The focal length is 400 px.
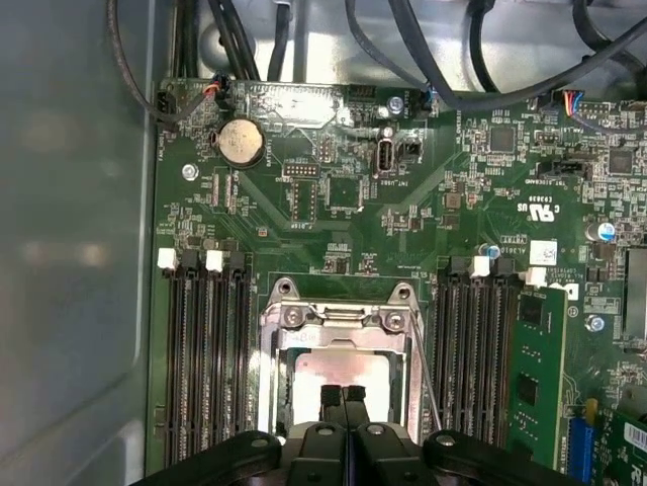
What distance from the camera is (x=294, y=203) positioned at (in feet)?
0.616

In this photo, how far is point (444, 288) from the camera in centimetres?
18.5

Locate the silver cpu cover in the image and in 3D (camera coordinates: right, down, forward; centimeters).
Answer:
(339, 319), at (0.8, 3.3, 18.2)

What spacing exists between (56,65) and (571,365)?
9.36 inches

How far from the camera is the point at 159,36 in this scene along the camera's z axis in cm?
18.5

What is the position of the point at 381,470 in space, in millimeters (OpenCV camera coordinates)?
(14, 51, 91)

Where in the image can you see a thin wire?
(426, 370)

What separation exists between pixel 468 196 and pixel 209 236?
0.403 feet

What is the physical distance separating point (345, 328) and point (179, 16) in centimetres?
17.4

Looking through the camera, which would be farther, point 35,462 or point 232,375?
point 232,375

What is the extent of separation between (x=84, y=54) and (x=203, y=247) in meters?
0.087

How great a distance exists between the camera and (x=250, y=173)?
0.187m

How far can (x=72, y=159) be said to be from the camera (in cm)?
12.7

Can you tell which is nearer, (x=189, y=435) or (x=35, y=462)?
(x=35, y=462)

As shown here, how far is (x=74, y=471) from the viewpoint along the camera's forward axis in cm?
13.7

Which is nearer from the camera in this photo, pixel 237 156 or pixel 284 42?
pixel 237 156

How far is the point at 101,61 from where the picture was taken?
141 millimetres

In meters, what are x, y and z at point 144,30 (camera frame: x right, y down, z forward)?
(-0.077, -0.094, 0.172)

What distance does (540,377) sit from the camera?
16.5 cm
